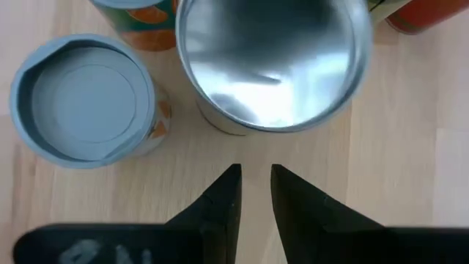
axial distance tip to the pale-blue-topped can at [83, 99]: 2.0 centimeters
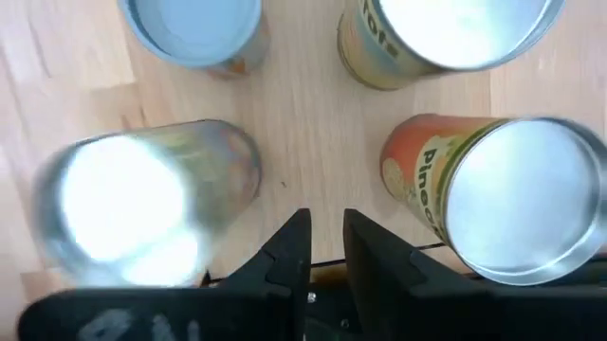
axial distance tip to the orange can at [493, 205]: 1.6 centimeters
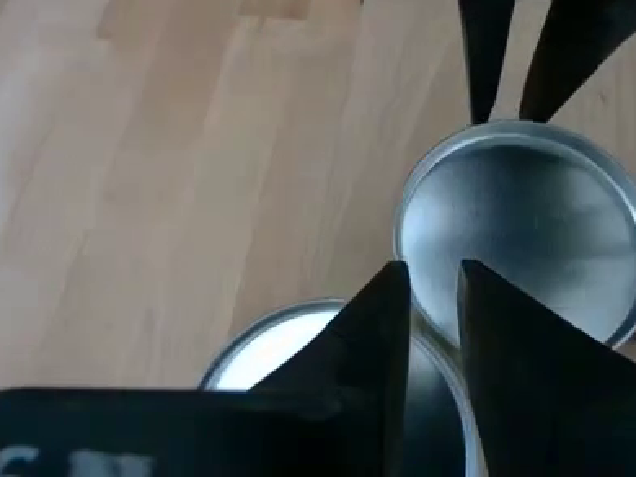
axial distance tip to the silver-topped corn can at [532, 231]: 3.6 centimeters
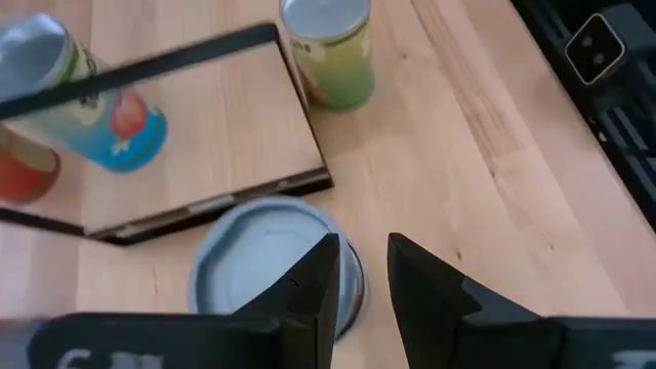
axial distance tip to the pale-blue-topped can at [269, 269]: 1.8 centimeters
